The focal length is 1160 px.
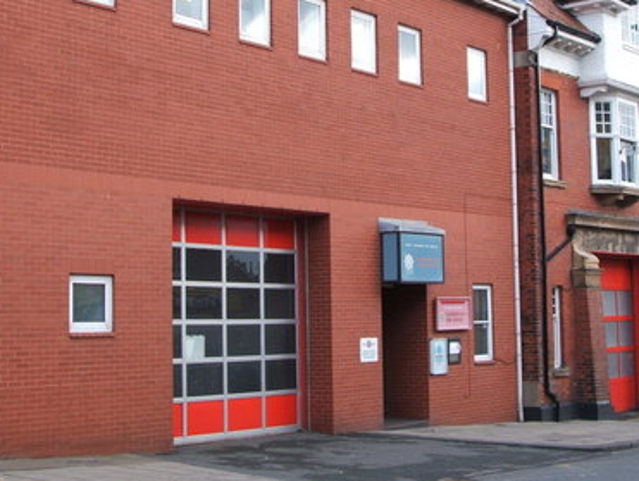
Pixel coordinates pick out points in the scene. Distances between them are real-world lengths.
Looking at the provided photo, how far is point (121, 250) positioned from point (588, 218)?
40.3ft

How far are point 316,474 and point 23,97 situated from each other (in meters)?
5.81

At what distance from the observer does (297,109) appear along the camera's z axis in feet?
59.8

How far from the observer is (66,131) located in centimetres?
1482

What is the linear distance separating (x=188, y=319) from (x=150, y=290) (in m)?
1.50

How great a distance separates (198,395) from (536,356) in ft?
27.2

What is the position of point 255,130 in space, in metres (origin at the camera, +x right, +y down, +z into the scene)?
(-0.95, -1.65, 17.47)

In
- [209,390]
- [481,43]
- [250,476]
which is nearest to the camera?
[250,476]

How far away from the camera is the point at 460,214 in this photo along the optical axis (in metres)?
21.7

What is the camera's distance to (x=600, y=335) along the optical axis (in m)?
24.2

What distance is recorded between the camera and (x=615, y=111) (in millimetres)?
25171

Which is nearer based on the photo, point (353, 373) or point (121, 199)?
point (121, 199)

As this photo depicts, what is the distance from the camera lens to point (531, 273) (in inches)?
906

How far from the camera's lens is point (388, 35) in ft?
66.4

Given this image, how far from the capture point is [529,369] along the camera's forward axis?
23.0m

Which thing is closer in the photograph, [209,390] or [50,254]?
[50,254]

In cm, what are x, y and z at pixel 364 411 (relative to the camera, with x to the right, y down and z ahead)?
(74, 281, 1923)

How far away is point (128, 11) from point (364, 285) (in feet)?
20.3

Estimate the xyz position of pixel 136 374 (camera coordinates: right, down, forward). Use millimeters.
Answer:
(-2377, 1751, 15422)

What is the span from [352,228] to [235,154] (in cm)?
289

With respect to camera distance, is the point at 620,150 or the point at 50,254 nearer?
the point at 50,254

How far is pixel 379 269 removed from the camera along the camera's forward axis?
19609mm

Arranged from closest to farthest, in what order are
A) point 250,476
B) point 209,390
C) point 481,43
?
point 250,476
point 209,390
point 481,43
